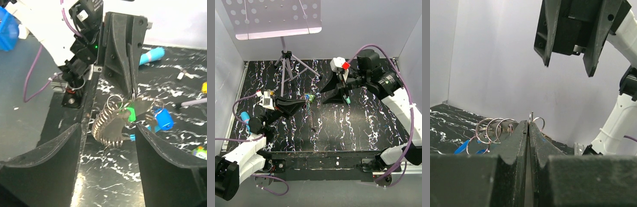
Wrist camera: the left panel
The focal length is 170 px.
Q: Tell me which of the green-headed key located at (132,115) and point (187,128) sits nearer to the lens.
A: The green-headed key located at (132,115).
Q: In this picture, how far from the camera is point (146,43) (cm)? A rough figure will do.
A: 74cm.
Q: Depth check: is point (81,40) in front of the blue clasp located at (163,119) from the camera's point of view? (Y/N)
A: N.
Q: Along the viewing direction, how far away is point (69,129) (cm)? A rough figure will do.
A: 13cm.
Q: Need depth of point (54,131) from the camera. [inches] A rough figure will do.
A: 22in.
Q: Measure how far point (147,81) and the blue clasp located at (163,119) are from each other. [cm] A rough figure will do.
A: 41cm.
